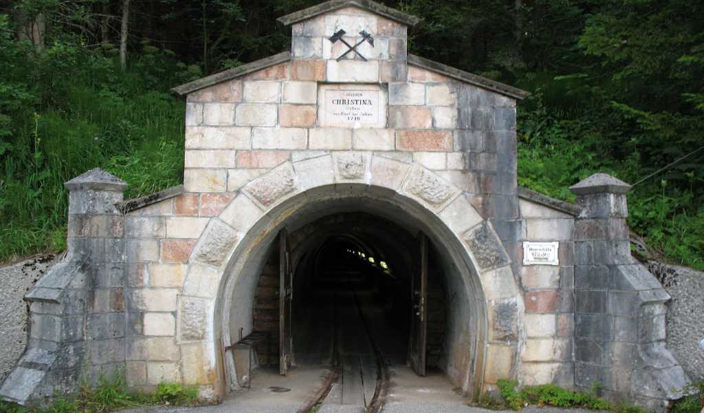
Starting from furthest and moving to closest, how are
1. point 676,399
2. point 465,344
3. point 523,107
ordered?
point 523,107 → point 465,344 → point 676,399

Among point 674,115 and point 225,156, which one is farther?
point 674,115

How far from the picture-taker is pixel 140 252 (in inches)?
259

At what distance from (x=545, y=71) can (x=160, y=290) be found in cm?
1023

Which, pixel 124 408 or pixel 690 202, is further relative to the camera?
pixel 690 202

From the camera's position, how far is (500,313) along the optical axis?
661cm

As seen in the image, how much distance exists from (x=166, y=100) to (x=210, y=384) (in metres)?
7.21

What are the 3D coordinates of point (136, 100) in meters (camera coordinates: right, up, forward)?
(-4.20, 2.07, 11.59)

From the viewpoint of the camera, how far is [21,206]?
25.7ft

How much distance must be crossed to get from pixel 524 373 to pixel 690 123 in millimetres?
3923

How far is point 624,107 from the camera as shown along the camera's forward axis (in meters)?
7.88

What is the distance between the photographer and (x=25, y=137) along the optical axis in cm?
875

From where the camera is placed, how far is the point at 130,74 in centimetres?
1249

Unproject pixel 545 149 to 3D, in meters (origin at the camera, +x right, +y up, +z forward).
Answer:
(3.23, 0.96, 9.92)

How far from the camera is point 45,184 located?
27.1 feet

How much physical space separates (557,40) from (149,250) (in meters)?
10.8

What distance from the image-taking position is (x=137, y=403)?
637cm

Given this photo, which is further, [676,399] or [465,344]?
[465,344]

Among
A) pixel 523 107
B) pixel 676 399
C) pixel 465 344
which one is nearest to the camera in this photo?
pixel 676 399

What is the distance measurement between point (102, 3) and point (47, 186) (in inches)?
315

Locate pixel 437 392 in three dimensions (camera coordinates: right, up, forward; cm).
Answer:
(111, -240, 771)

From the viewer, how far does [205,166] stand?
6.65 metres

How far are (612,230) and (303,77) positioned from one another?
150 inches
